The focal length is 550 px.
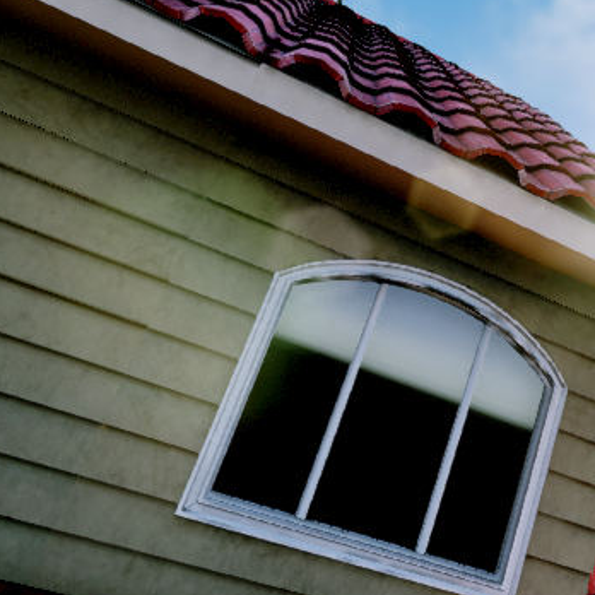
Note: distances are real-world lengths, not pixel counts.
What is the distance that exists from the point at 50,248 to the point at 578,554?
352 centimetres

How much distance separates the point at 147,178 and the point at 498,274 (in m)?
2.15

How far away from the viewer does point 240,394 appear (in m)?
3.12

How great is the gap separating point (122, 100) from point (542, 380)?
3.02 metres

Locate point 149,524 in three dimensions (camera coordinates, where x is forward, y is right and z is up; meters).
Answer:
(3.06, -0.69, -1.09)

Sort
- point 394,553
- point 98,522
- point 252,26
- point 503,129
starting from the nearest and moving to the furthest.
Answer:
point 252,26 → point 98,522 → point 394,553 → point 503,129

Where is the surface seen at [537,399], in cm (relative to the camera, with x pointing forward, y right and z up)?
(343, 155, -65)

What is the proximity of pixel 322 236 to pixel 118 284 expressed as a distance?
1099 mm

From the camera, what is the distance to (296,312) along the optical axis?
323cm

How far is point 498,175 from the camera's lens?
2903 millimetres

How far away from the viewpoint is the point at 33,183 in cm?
301

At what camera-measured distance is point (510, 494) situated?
3387mm

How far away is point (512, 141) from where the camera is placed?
370cm

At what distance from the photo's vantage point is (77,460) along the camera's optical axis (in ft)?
9.89

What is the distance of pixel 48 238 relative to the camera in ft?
9.91

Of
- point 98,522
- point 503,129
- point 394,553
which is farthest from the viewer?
point 503,129

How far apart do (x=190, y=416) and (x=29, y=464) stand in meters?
0.74

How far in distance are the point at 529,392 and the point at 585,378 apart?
0.40 metres

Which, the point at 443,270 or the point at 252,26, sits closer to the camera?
the point at 252,26

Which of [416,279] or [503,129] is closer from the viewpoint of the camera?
[416,279]

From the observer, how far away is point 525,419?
11.2 ft

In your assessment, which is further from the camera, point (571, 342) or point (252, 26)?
point (571, 342)

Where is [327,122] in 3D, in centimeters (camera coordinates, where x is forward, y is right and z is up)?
(273, 16, 91)
